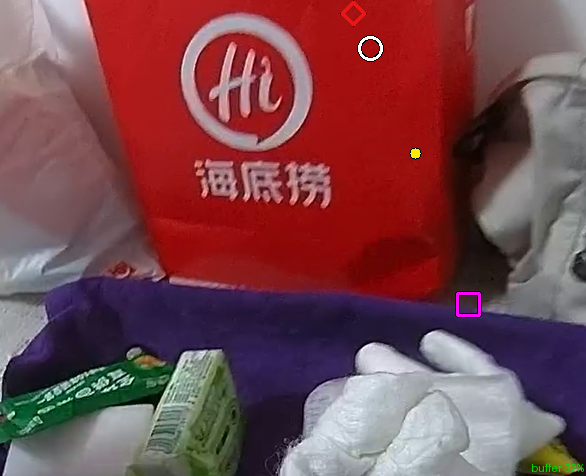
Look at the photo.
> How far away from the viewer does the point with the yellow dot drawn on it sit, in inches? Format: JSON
{"result_in": 11.8}
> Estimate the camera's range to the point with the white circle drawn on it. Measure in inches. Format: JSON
{"result_in": 11.0}
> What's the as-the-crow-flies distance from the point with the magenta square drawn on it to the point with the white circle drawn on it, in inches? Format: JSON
{"result_in": 7.5}
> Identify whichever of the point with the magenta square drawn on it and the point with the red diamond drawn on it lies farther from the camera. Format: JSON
{"result": "point with the magenta square drawn on it"}
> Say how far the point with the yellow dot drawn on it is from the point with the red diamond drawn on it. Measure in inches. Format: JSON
{"result_in": 3.3}
